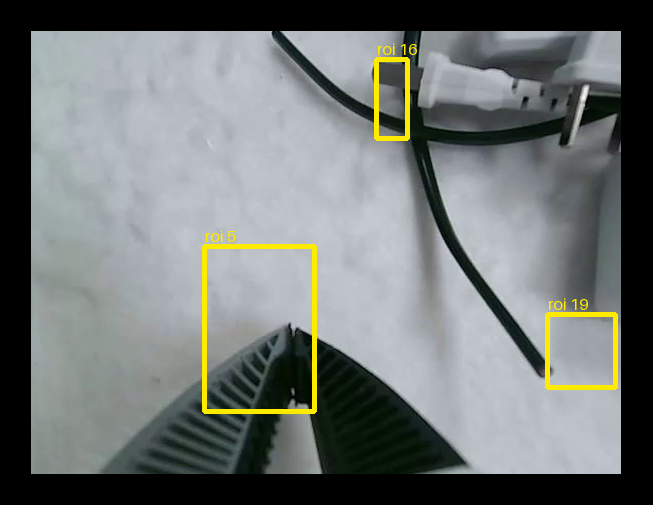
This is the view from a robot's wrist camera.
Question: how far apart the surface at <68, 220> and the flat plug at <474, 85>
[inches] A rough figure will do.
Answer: 5

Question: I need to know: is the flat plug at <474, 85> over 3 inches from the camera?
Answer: yep

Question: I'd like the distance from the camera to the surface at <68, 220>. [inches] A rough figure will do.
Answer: 6

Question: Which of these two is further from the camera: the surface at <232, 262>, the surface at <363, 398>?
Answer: surface at <232, 262>

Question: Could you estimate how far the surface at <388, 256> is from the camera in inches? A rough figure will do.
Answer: 6

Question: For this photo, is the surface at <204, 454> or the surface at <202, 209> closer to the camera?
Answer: surface at <204, 454>

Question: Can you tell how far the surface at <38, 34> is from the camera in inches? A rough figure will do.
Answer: 7

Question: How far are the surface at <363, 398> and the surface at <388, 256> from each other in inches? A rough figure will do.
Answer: 2

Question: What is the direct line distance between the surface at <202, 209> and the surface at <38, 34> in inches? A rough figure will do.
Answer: 4

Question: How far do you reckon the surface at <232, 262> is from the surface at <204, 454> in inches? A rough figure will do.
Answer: 3

